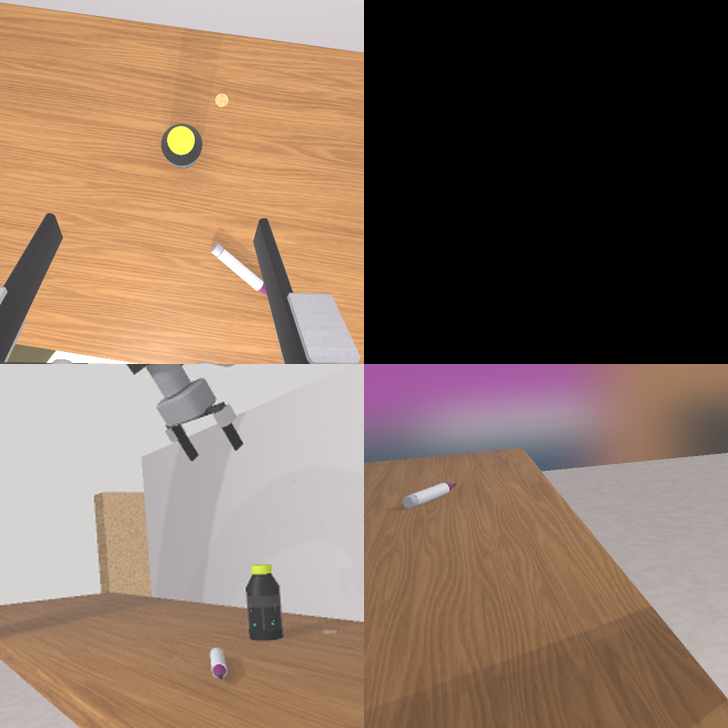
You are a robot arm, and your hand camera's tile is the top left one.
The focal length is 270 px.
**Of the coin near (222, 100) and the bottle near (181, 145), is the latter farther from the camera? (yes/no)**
no

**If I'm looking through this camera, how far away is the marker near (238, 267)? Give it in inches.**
15.0 in

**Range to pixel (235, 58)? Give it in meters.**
0.398 m

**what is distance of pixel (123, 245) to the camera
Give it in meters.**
0.401 m

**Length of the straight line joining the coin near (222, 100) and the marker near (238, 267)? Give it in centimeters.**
24.5 cm

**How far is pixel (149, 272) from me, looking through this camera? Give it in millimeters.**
400 mm

